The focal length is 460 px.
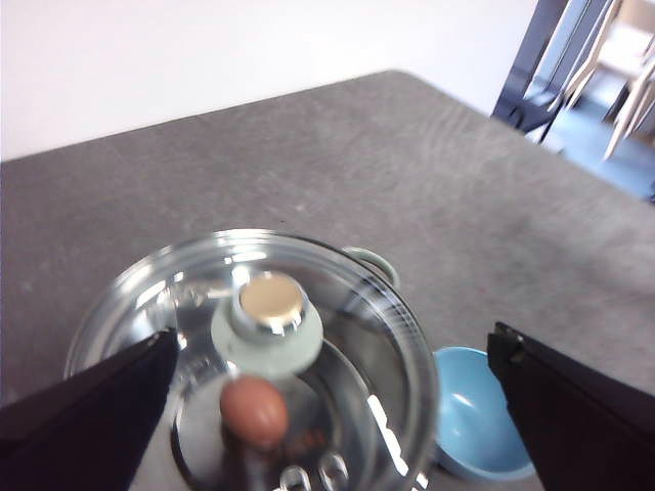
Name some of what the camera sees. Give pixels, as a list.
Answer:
- domed glass lid (338, 339)

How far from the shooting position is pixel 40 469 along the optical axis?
79mm

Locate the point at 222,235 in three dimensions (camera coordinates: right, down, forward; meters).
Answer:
(-0.096, -0.009, 0.394)

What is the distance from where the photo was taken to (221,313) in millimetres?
301

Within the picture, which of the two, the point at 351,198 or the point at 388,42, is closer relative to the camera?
the point at 351,198

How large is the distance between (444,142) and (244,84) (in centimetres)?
37.6

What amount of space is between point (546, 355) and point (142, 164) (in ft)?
2.16

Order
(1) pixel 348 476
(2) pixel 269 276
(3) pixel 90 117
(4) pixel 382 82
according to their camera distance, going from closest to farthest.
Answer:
(2) pixel 269 276, (1) pixel 348 476, (3) pixel 90 117, (4) pixel 382 82

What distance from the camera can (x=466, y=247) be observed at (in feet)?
2.15

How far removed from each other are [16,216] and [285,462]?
440 millimetres

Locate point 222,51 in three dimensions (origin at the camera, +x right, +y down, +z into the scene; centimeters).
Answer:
(-18.1, -31.3, 74.9)

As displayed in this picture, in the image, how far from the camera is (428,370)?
33.9 cm

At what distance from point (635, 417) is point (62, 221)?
0.61 m

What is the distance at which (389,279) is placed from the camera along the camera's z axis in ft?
1.41

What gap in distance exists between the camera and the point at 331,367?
1.422 feet

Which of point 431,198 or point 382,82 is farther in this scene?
point 382,82

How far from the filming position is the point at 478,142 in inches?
34.65

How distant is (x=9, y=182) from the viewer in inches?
23.40
